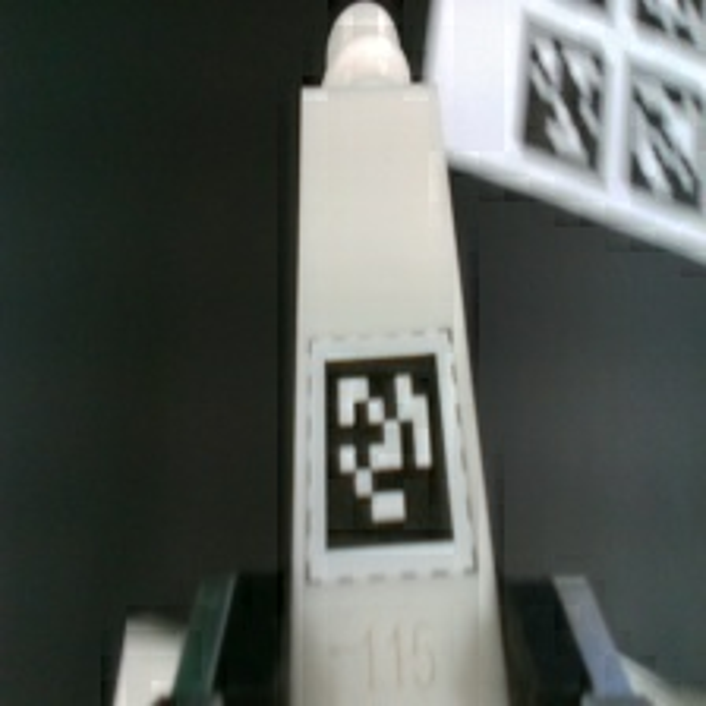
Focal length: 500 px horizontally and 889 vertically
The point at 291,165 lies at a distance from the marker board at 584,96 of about six inches.
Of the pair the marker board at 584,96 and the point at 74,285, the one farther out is the marker board at 584,96.
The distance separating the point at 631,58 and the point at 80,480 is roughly twelve inches.
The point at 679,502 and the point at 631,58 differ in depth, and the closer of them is the point at 679,502.
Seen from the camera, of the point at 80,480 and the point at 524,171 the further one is the point at 524,171.
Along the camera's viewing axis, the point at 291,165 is ten inches out.
